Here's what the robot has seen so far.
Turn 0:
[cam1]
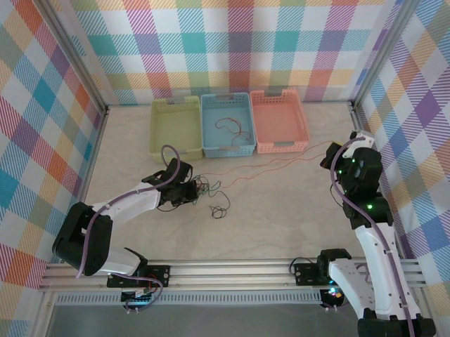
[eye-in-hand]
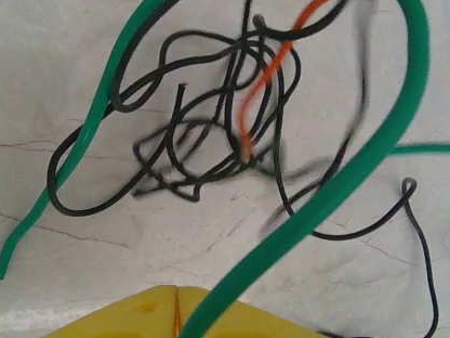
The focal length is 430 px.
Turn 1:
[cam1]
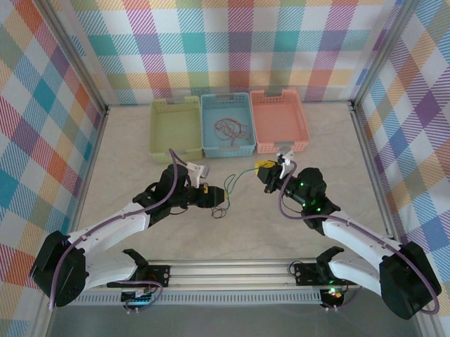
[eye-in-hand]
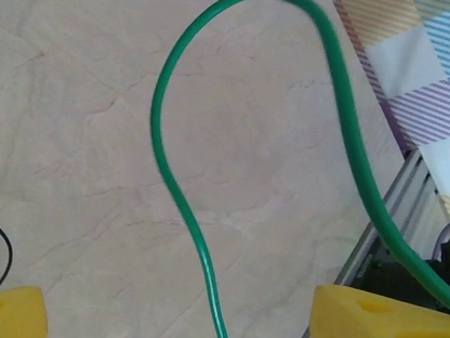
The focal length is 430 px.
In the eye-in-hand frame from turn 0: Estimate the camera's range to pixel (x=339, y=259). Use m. Maybe 0.170 meters.
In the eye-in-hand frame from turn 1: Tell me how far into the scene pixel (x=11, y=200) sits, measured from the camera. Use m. Maybe 0.210 meters.
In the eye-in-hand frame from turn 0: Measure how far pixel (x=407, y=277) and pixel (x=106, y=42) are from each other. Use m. It comes to 0.154 meters.
